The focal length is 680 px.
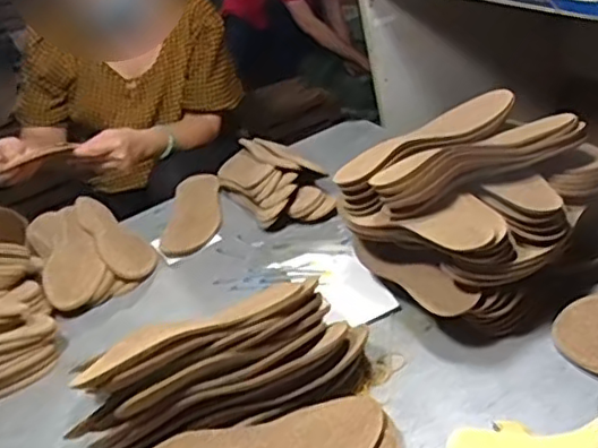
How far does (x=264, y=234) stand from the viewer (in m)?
1.093

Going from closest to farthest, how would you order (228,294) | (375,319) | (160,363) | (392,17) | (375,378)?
(160,363) → (375,378) → (375,319) → (228,294) → (392,17)

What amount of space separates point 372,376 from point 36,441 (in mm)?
386

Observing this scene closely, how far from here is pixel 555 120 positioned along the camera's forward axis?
2.631ft

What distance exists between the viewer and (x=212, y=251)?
1075mm

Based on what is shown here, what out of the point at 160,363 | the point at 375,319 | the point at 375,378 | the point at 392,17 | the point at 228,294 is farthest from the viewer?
the point at 392,17

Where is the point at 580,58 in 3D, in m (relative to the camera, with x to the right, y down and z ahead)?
(0.674, -0.397, 1.515)

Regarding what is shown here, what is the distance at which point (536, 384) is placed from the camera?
27.04 inches

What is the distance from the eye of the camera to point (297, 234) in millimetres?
1066

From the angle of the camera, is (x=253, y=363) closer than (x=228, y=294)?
Yes

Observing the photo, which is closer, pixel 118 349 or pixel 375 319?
pixel 118 349

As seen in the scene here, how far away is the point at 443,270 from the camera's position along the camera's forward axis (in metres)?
0.748

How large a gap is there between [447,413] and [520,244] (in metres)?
0.197

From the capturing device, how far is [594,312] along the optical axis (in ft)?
2.306

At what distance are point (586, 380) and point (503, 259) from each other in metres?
0.149

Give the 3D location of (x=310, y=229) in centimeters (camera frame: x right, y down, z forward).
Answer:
(2.4, 0.6, 106.3)

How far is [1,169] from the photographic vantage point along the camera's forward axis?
113.0 centimetres

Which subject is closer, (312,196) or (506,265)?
(506,265)

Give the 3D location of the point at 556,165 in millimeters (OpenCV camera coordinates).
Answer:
(338, -76, 841)

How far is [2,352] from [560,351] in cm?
67.1

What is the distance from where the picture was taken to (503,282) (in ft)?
2.360

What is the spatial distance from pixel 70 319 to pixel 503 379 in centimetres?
61.7

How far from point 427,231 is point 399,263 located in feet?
0.420
